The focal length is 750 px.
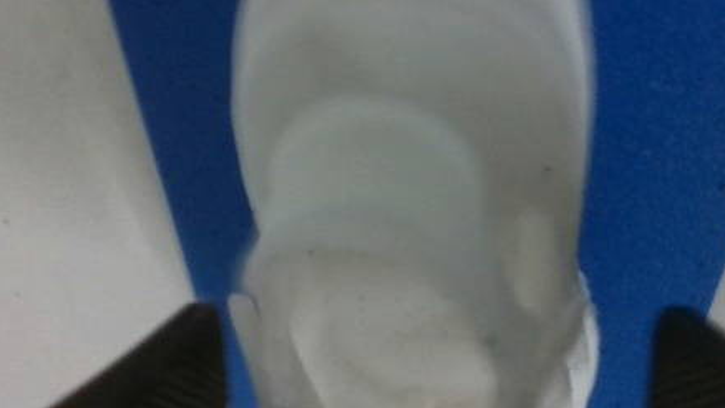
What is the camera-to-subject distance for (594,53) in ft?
0.383

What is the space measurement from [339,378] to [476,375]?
0.024 metres

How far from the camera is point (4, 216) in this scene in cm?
16.2

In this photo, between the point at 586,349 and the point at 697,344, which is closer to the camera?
the point at 697,344

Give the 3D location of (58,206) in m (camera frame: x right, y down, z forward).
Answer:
(-0.062, 0.000, 0.157)

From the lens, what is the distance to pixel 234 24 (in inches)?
4.89

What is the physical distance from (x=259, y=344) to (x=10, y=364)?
9.2 cm

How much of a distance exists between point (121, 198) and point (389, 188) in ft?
0.186

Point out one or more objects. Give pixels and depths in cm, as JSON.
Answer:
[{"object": "mat", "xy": [695, 77], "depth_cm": 11.6}, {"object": "shoe", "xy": [412, 194], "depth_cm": 13.1}]

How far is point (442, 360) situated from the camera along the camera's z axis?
0.131 m

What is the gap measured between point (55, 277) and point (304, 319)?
6.9 centimetres

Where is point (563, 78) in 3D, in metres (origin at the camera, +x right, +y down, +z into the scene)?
(0.032, -0.020, 0.119)

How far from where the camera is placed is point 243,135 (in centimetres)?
13.5

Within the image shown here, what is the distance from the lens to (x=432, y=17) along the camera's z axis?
11.6 cm

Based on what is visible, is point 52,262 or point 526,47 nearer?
point 526,47

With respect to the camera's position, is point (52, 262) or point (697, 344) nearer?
point (697, 344)

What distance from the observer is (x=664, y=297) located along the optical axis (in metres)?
0.147

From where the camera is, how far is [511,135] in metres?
0.126
